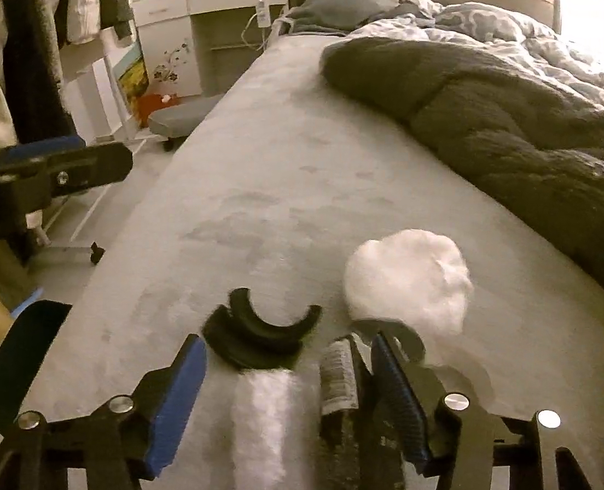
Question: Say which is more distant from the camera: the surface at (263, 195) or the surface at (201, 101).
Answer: The surface at (201, 101)

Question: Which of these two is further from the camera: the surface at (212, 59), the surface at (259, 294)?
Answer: The surface at (212, 59)

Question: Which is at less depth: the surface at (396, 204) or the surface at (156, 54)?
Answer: The surface at (396, 204)

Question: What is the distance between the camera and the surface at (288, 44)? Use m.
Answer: 0.814m

